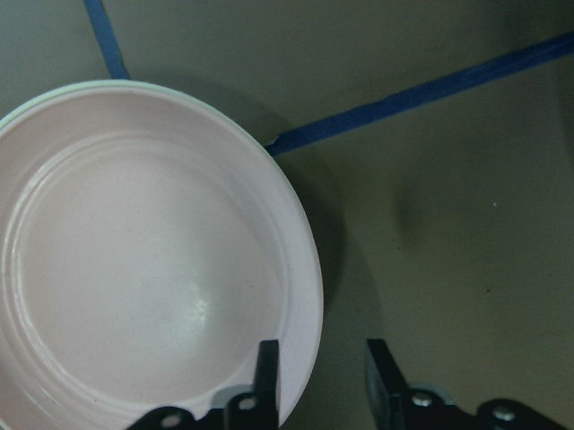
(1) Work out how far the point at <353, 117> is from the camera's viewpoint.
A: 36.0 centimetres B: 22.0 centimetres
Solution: B
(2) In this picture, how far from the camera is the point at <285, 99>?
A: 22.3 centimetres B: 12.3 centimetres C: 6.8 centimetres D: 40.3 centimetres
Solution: A
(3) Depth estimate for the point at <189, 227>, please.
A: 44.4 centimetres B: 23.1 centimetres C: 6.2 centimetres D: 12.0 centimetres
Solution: B
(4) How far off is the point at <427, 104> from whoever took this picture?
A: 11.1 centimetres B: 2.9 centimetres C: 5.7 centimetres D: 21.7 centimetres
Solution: D
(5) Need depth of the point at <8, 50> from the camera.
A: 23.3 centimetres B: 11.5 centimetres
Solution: A
